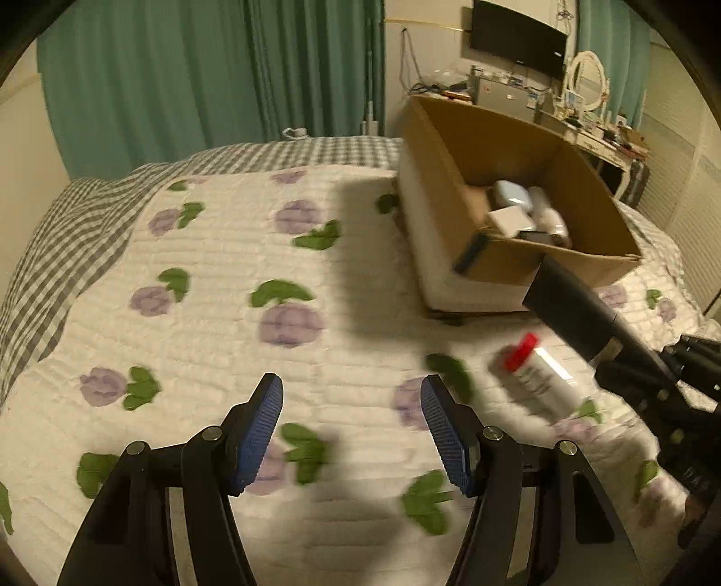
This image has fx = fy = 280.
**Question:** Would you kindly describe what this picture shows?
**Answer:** A gripper's two fingers reach over a bed with a floral quilt, where an open cardboard box holds a few items and a white bottle with a red cap lies near a second dark gripper or tool on the right.

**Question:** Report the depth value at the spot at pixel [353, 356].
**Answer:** Roughly 7.7 inches from the viewpoint.

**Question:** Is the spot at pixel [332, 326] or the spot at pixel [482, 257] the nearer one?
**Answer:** The spot at pixel [482, 257] sits closer.

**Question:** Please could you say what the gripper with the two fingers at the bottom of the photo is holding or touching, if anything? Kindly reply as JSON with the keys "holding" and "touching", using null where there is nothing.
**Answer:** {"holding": null, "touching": null}

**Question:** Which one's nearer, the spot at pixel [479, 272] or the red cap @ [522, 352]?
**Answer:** The spot at pixel [479, 272], I think.

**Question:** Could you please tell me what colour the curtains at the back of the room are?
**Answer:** Green, slightly bluish

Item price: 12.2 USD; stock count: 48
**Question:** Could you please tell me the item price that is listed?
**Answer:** The listed item price is 12.2 USD.

